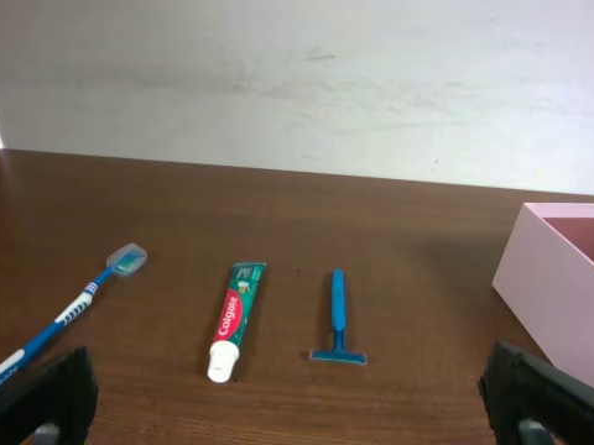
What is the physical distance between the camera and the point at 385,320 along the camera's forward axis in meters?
0.35

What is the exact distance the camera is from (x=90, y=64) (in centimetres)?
57.4

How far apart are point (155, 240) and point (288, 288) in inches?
6.53

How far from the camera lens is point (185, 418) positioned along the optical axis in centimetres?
26.1

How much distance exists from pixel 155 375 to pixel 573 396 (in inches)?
10.98

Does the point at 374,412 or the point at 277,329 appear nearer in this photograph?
the point at 374,412

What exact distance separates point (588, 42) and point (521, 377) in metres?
0.59

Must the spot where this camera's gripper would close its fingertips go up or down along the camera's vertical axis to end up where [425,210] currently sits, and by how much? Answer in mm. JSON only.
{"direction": "up", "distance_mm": 50}

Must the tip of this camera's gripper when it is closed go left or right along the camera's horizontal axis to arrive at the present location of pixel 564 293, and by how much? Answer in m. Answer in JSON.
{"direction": "right", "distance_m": 0.204}

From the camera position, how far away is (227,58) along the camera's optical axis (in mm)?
553

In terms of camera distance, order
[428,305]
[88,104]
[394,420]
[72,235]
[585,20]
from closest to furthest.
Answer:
[394,420], [428,305], [72,235], [585,20], [88,104]

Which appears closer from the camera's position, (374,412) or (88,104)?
(374,412)

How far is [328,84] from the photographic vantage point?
22.01 inches

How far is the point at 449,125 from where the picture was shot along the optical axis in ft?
1.88

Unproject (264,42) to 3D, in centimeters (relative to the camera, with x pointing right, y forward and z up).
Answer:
(-4.4, 53.9, 24.2)

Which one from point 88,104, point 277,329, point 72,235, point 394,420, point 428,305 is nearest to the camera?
point 394,420

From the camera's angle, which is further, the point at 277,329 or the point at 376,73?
the point at 376,73

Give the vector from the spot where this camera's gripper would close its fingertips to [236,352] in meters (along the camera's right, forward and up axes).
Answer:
(-0.042, 0.195, -0.061)

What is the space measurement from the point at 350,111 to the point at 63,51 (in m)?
0.42

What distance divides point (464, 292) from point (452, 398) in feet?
0.43

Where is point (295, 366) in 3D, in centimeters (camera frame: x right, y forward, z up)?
(-0.2, 30.4, -10.9)

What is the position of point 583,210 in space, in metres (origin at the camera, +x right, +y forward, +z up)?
(0.264, 0.370, 0.011)

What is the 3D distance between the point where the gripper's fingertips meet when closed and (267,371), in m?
0.22

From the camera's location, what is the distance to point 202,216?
0.49m

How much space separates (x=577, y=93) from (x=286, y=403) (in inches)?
21.67

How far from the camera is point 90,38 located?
55.5cm

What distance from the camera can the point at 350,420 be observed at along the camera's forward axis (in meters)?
0.27
